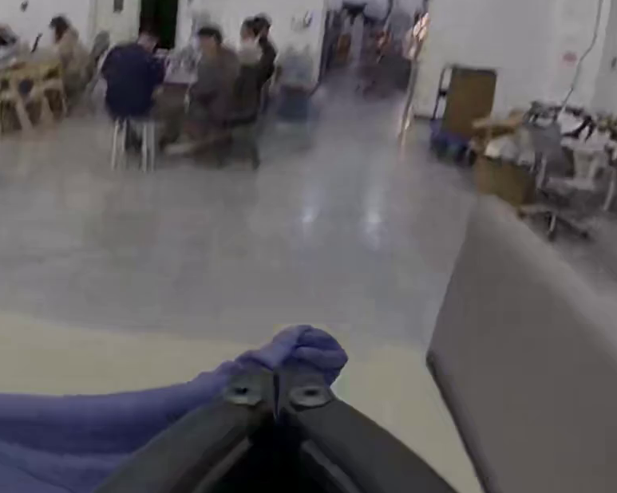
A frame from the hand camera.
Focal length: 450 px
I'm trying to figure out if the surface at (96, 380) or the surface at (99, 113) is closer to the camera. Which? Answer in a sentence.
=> Between the surface at (96, 380) and the surface at (99, 113), the one more in the foreground is the surface at (96, 380).
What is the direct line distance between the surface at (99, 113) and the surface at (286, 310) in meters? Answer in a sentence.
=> The distance separating the surface at (99, 113) and the surface at (286, 310) is roughly 4.27m.
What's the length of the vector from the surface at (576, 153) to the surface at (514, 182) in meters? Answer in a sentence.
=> The distance from the surface at (576, 153) to the surface at (514, 182) is 0.69m.
